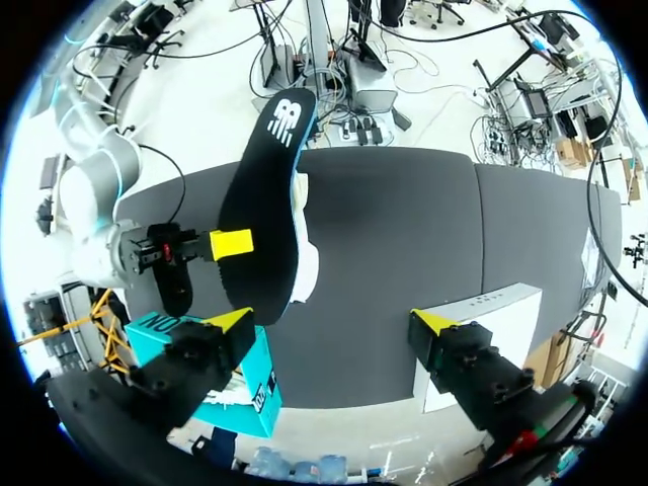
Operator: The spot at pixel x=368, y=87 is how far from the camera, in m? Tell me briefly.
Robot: The camera sees the spot at pixel x=368, y=87 at a depth of 0.869 meters.
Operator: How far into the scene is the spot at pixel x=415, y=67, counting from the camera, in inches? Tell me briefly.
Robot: Seen from the camera, the spot at pixel x=415, y=67 lies at a depth of 45.9 inches.
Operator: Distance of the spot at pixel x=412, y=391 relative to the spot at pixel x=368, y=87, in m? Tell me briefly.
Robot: From the spot at pixel x=368, y=87 to the spot at pixel x=412, y=391 it is 1.275 meters.
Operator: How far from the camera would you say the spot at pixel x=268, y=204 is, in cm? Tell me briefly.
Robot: From the lens, the spot at pixel x=268, y=204 is about 19.1 centimeters away.
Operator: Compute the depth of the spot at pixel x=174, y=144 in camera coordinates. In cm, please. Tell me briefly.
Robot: The spot at pixel x=174, y=144 appears at a camera distance of 126.9 centimeters.
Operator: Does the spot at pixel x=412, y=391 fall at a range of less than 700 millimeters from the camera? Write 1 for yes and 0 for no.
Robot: 1
